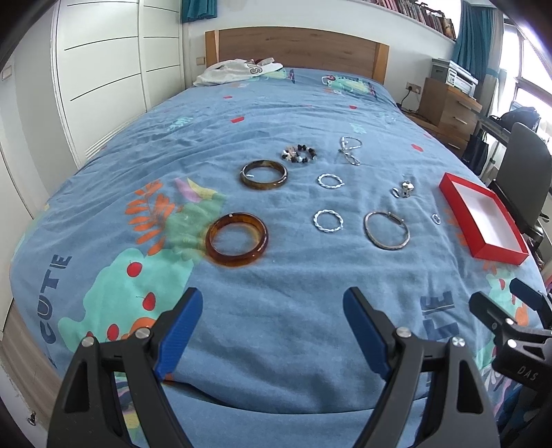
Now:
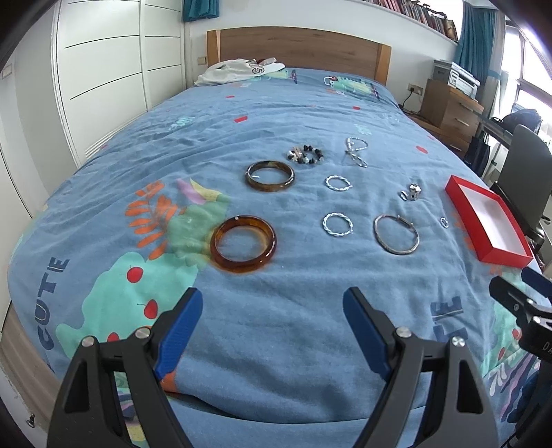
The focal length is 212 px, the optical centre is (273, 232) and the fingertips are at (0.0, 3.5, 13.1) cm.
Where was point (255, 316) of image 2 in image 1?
[246, 307]
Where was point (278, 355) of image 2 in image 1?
[267, 344]
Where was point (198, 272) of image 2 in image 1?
[193, 266]
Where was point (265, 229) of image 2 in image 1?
[258, 225]
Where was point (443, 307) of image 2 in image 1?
[434, 302]
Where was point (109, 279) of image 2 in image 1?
[110, 274]
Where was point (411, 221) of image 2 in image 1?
[402, 217]
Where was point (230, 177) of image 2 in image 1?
[225, 176]
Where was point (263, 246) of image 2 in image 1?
[256, 241]
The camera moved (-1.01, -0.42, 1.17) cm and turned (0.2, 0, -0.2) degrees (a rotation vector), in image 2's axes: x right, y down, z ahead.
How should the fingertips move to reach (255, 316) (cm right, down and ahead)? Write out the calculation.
Match in image 1: (246, 307)
Lens distortion: small
With the camera's turn undone = (246, 307) rotated by (-0.2, 0, 0.2) degrees = (246, 308)
Disparity in x = 246 - 255 = -9 px, too small to triangulate
Depth by eye ~ 18.1 cm
Right of the camera ~ -1.6 cm
Down from the camera ~ 7.7 cm
From the fingertips = (right, down, depth) - fingertips = (-1.6, 7.7, 18.1) - (0.0, 3.5, 13.1) = (-1.6, 4.2, 5.0) cm
Between the fingers? no
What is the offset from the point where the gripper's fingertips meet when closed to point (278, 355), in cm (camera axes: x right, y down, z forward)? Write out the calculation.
Match in image 1: (267, 344)
Lens distortion: too large to triangulate
Depth by eye ~ 15.7 cm
Right of the camera ~ 0.4 cm
Down from the camera ~ 10.4 cm
From the fingertips = (right, down, depth) - fingertips = (0.4, 10.4, 15.7) - (0.0, 3.5, 13.1) = (0.4, 6.9, 2.6) cm
Between the fingers? no
